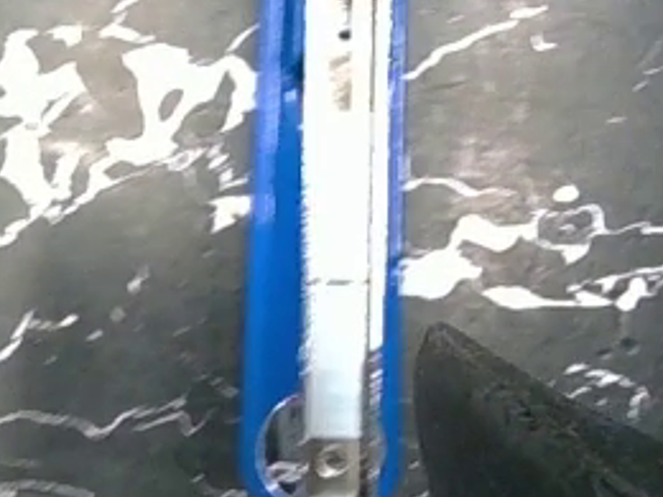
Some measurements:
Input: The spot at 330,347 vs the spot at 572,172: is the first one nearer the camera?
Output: Yes
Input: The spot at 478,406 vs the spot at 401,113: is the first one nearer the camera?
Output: Yes
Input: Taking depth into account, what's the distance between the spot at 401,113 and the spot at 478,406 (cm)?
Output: 12.8
